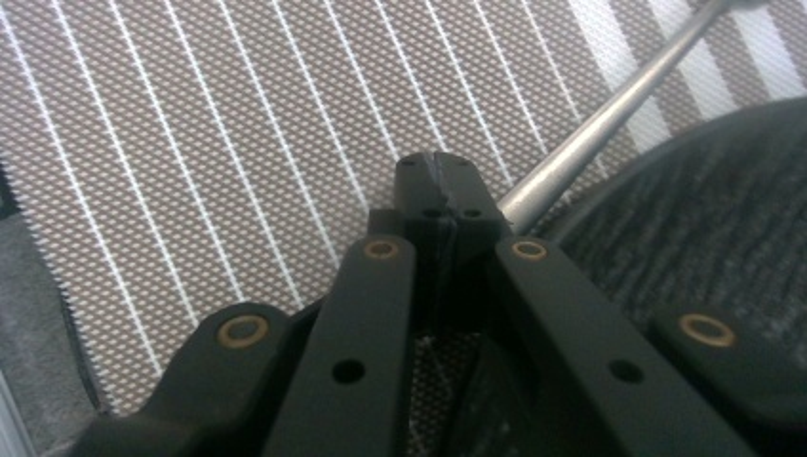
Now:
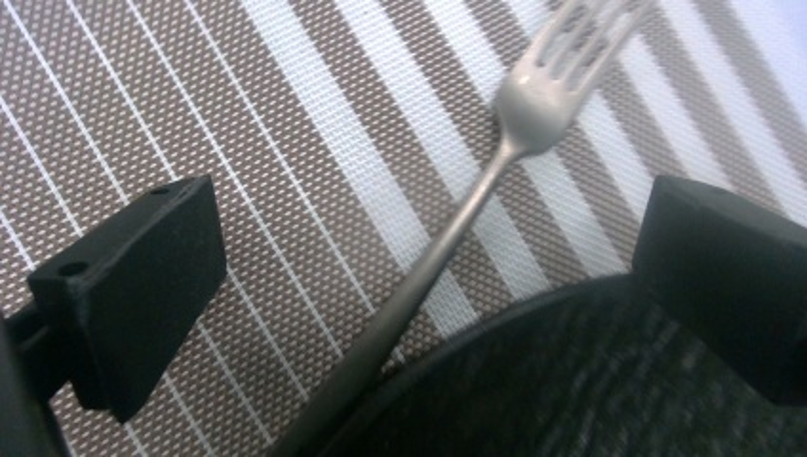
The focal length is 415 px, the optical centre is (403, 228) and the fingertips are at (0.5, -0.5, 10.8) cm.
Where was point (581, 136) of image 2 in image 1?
out of view
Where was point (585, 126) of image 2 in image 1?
out of view
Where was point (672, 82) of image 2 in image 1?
out of view
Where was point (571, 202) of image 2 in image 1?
[777, 59]
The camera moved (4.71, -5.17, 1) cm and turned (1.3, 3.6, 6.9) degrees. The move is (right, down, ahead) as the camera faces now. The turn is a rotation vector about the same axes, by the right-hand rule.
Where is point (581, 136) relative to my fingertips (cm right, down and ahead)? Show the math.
Same point in image 1: out of view, so can't triangulate
Estimated depth: about 12.1 cm
Right of the camera = (x - centre x) * depth / focal length = (581 - 403) * 12.1 / 415 = 5.2 cm
Down from the camera = (y - centre y) * depth / focal length = (136 - 228) * 12.1 / 415 = -2.7 cm
Offset = (right, down, depth) - fingertips = (5.2, -2.7, 12.1) - (0.5, -0.5, 10.8) = (4.7, -2.2, 1.3) cm
Would the fingertips close on that exact spot? no
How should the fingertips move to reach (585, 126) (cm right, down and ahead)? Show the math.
Same point in image 1: out of view, so can't triangulate
Estimated depth: about 12.1 cm
Right of the camera = (x - centre x) * depth / focal length = (585 - 403) * 12.1 / 415 = 5.3 cm
Down from the camera = (y - centre y) * depth / focal length = (126 - 228) * 12.1 / 415 = -3.0 cm
Offset = (right, down, depth) - fingertips = (5.3, -3.0, 12.1) - (0.5, -0.5, 10.8) = (4.8, -2.5, 1.3) cm
Would the fingertips close on that exact spot? no
